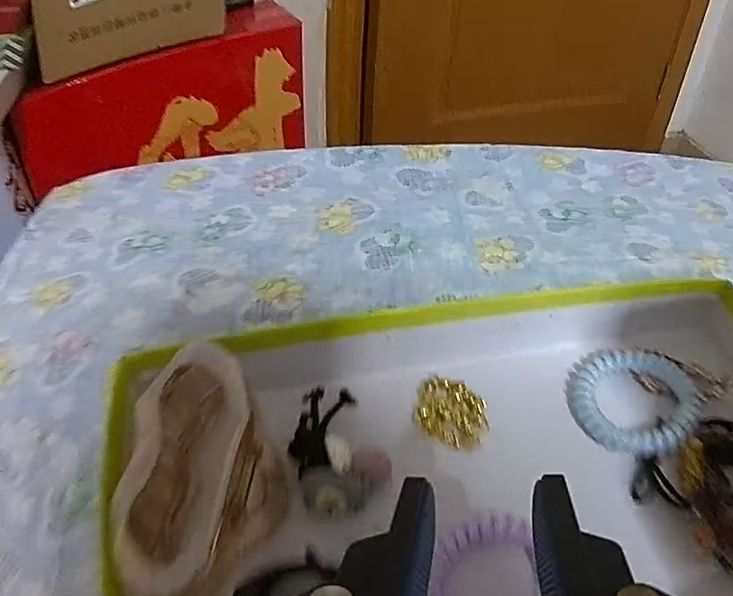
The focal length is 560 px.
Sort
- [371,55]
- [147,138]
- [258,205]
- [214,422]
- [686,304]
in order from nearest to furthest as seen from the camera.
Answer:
[214,422] → [686,304] → [258,205] → [147,138] → [371,55]

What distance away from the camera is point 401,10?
32.59 inches

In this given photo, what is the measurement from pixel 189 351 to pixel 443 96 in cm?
90.5

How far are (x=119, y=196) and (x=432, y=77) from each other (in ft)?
2.432

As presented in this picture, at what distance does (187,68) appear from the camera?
0.633 metres

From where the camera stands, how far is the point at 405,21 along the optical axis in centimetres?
84.4

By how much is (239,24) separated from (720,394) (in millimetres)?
706

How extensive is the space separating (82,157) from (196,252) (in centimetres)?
47.3

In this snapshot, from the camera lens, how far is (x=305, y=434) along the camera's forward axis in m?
0.195

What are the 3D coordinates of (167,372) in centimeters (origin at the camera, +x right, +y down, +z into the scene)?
(-7.1, 2.4, 18.5)

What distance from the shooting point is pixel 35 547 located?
0.175 m

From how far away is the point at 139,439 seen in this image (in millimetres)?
171

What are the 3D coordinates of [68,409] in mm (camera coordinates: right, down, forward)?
(-137, 46, 221)

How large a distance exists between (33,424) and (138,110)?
0.532m

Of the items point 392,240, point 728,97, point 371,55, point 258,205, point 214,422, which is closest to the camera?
point 214,422

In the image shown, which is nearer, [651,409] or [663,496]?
[663,496]

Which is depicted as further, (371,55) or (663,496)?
(371,55)

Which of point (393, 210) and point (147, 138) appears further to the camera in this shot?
point (147, 138)

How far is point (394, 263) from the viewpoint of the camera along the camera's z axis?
0.932 ft

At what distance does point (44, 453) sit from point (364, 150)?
26.5 cm

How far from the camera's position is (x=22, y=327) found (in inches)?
10.14

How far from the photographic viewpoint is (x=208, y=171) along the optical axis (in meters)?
0.349

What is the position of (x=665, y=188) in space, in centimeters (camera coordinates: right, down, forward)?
(20.7, -8.2, 34.6)
